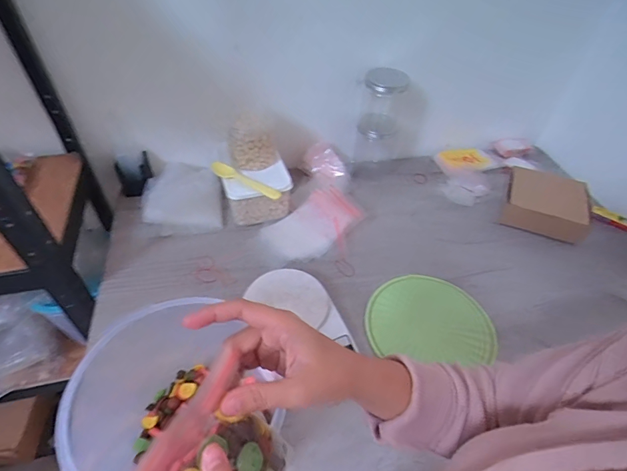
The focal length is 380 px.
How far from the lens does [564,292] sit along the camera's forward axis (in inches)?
27.80

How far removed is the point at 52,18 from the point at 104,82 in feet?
0.401

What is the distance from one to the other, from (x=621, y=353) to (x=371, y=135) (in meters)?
0.763

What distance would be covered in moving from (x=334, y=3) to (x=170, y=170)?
47.5 cm

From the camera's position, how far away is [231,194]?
725 millimetres

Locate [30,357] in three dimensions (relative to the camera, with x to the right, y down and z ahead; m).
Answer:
(-0.596, 0.258, 0.799)

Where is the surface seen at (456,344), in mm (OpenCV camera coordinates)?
(233, 177, 615)

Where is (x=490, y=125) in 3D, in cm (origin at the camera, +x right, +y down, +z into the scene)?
(43.6, -27.1, 93.1)

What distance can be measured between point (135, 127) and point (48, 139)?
6.51 inches

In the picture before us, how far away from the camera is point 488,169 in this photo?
3.179ft

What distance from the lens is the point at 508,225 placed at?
2.711 feet

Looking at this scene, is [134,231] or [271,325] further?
[134,231]

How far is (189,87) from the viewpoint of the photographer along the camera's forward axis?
738mm

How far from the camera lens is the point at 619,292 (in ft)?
2.287

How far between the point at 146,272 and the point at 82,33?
44.1 cm

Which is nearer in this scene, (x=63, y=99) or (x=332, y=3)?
(x=332, y=3)

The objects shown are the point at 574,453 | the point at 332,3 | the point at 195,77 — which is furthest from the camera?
the point at 195,77

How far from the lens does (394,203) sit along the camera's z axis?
860 millimetres

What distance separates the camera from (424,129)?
918mm

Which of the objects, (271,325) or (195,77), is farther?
(195,77)

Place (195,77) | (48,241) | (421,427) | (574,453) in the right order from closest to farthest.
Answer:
(574,453) → (421,427) → (48,241) → (195,77)

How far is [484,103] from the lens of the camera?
0.803 m

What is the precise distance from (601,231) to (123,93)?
103.6 centimetres
